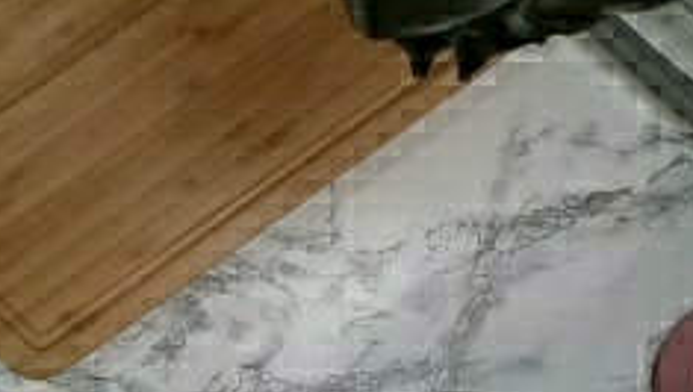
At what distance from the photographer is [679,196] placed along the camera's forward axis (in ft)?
1.75

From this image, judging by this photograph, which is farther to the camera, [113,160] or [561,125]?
[561,125]

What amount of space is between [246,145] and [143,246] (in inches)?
3.11

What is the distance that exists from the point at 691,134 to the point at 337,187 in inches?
8.00

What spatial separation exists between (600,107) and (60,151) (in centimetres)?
30.5

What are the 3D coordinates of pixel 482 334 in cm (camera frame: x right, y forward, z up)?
(7.7, 52.2, -7.9)

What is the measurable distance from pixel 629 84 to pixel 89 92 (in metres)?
0.30

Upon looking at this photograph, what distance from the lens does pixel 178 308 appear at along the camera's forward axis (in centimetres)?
50.7

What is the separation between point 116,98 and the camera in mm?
494

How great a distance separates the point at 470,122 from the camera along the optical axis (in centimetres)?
52.8

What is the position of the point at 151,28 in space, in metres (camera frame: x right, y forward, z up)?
(-0.107, 0.498, 0.093)

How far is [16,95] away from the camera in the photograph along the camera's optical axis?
0.49 meters

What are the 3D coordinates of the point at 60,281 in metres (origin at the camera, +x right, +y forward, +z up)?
(-0.156, 0.488, -0.047)

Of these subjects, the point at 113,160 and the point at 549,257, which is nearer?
the point at 113,160

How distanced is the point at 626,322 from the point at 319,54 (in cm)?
23.0

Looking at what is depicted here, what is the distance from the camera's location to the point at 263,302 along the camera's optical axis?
0.51 meters

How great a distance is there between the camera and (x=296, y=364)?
0.51 m

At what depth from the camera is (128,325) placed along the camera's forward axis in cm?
49.5

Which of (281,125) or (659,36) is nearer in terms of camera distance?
(281,125)

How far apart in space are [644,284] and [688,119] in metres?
0.10

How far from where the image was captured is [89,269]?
489 mm
